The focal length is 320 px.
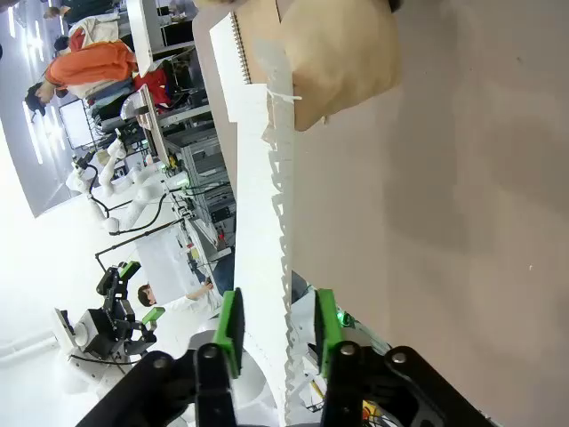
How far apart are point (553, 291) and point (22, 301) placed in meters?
4.221

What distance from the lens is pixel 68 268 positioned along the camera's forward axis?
301.4cm

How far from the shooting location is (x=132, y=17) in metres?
1.450

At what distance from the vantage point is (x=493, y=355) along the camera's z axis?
0.271 m

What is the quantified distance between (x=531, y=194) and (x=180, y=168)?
2.375 m

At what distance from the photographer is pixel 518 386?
0.245m

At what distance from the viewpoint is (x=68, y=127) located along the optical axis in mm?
3600

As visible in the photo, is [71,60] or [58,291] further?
[58,291]

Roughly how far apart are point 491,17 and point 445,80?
0.070m

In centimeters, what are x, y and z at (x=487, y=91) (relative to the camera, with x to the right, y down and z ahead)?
(15.0, -9.7, 19.4)

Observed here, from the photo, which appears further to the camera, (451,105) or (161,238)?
(161,238)

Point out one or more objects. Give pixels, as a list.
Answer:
- paper (262,205)

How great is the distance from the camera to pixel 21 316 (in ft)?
9.035

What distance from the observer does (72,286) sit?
303.1cm

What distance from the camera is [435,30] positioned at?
0.207 meters

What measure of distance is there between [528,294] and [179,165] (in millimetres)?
2396

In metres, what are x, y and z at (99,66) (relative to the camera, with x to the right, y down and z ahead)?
(-1.491, -1.244, 2.080)

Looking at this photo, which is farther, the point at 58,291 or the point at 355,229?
the point at 58,291
